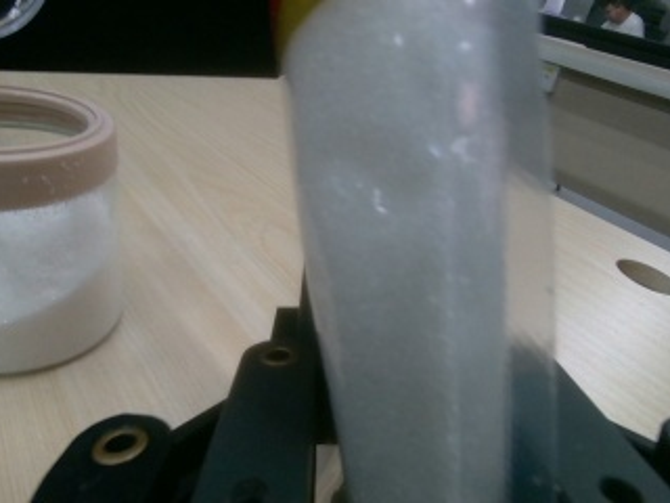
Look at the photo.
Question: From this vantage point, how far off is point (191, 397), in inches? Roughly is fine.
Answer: 7

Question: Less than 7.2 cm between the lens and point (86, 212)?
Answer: no

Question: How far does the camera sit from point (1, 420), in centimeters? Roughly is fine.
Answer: 16

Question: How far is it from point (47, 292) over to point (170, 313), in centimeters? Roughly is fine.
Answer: 7

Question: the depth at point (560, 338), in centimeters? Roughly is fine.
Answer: 27

